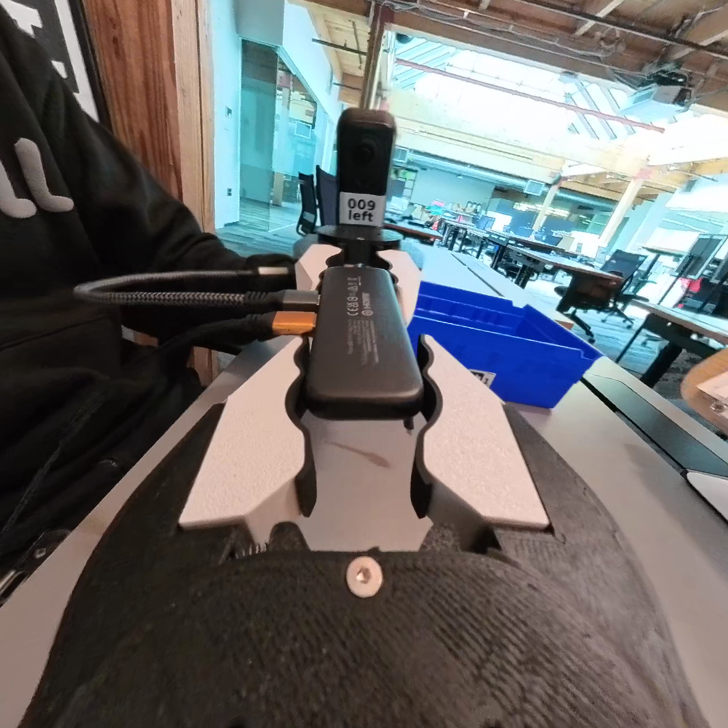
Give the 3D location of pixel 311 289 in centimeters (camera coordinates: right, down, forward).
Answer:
(-3.0, -4.1, 17.1)

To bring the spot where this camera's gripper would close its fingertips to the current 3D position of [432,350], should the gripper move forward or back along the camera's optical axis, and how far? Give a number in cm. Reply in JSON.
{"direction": "back", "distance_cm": 3.5}

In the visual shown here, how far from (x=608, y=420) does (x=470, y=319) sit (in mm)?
269

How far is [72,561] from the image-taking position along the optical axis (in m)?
0.177

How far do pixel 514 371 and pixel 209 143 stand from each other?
91.5 centimetres

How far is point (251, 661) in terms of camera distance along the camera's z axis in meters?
0.041

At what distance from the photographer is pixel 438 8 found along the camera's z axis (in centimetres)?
380.5

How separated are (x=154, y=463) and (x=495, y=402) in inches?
10.39

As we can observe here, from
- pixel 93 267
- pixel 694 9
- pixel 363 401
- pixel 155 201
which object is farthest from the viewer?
pixel 694 9

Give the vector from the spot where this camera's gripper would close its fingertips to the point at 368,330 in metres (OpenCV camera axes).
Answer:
(0.002, 0.001, -0.028)

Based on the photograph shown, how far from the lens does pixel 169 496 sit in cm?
6.5

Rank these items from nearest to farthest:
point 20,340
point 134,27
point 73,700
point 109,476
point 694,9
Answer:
point 73,700, point 20,340, point 109,476, point 134,27, point 694,9

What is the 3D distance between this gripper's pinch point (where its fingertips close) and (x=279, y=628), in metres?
0.121

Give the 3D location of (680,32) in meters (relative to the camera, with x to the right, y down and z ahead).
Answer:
(3.770, -3.946, 3.634)

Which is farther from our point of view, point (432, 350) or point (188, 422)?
point (188, 422)

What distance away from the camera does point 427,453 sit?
7.6 cm

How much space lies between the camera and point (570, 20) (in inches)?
149.49

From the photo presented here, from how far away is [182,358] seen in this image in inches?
17.05

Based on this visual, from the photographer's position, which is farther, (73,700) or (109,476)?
(109,476)

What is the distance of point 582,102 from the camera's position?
4.999 meters

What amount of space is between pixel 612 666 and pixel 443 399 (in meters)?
0.061

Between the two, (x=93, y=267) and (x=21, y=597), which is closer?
(x=21, y=597)

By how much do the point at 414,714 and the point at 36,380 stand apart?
328mm

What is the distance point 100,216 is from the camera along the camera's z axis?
31.3 cm

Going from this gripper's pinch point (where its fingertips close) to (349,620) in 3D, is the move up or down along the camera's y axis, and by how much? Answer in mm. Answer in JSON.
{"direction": "down", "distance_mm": 52}

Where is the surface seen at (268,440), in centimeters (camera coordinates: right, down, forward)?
(-2.5, 2.0, 7.9)

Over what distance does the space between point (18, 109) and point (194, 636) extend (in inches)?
15.63
